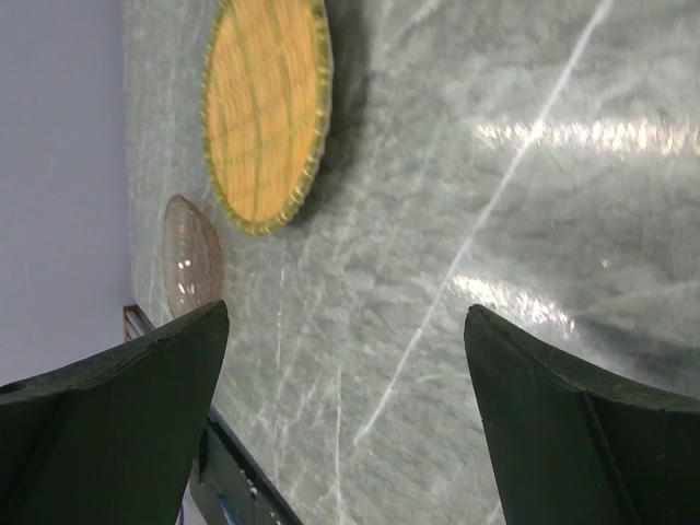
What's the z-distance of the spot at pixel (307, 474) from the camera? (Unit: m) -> Somewhere near 0.315 m.
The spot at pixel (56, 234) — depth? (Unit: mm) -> Close to 671 mm.
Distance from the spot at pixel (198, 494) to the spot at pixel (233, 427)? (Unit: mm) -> The distance is about 162 mm.
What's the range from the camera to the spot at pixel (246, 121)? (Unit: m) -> About 0.321 m from the camera.
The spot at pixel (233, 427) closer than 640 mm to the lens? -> Yes
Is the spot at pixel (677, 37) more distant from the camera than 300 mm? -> No
